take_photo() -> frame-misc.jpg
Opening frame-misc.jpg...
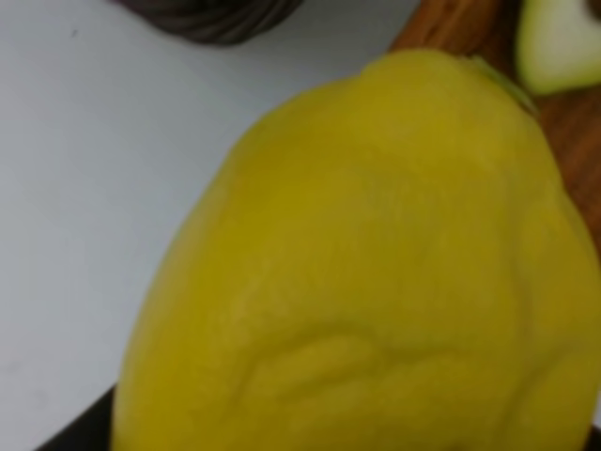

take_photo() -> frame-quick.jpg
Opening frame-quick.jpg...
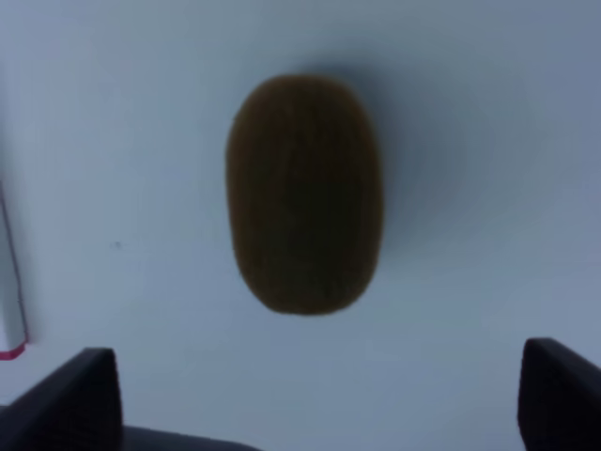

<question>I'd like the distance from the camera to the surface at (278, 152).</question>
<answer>around 18.0 cm</answer>
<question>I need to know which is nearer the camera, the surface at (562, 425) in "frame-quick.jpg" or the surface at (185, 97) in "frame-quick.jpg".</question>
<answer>the surface at (562, 425) in "frame-quick.jpg"</answer>
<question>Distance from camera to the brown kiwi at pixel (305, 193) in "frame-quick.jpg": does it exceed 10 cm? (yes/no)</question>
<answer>yes</answer>
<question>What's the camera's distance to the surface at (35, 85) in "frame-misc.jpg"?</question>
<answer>around 23.6 cm</answer>
